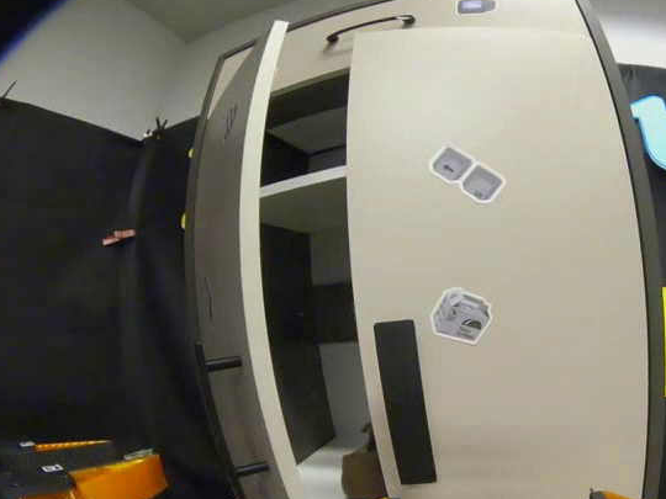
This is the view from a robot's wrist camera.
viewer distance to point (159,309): 108.4 cm
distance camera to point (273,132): 64.2 cm
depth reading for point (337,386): 72.4 cm
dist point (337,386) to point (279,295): 23.9 cm
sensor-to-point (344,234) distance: 75.8 cm
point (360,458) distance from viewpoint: 41.8 cm
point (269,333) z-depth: 61.0 cm
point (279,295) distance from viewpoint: 65.6 cm
